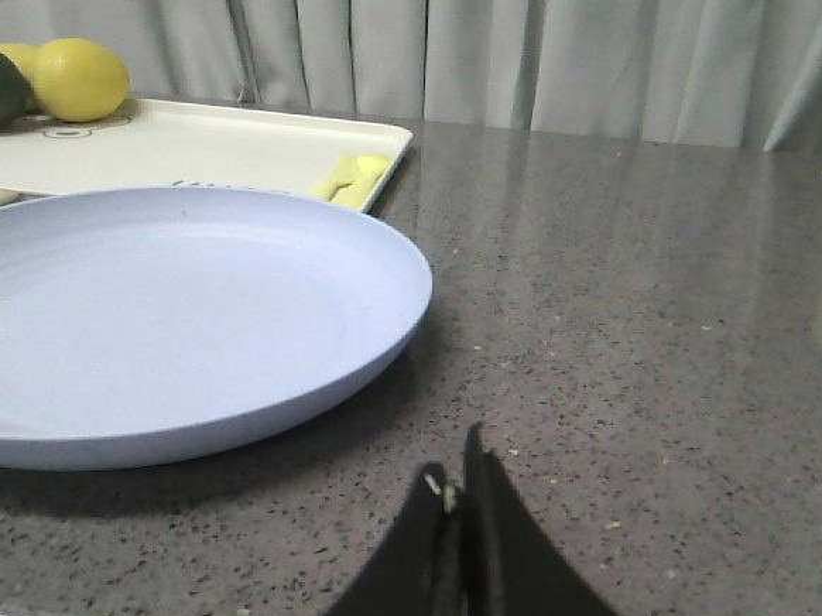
does the plate at (x=180, y=324) fall within 100 mm of gripper tips
Return a boolean. False
